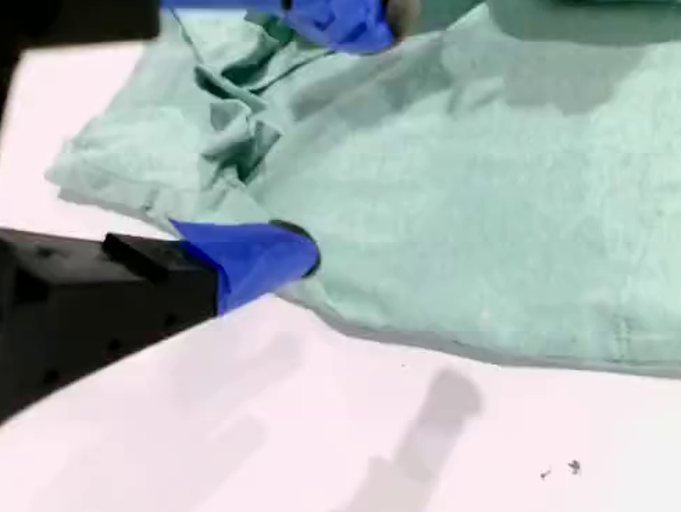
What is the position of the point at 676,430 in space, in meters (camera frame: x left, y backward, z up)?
(-0.073, -0.114, -0.038)

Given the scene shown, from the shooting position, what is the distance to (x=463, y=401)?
140 millimetres

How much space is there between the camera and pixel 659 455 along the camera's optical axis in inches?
4.45

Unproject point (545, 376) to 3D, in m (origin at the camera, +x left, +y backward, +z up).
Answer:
(-0.051, -0.132, -0.030)

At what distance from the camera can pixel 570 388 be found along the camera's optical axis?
12.9cm

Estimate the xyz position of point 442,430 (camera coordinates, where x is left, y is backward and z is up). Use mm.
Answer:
(-26, -139, -45)

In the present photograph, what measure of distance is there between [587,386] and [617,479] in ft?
0.071

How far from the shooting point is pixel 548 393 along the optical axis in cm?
13.1

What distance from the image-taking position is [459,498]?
0.129 metres

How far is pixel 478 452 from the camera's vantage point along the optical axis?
132 millimetres

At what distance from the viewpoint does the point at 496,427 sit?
13.3cm

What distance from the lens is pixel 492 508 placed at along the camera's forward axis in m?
0.124

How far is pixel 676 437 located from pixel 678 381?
0.012m

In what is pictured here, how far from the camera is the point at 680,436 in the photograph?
0.371ft
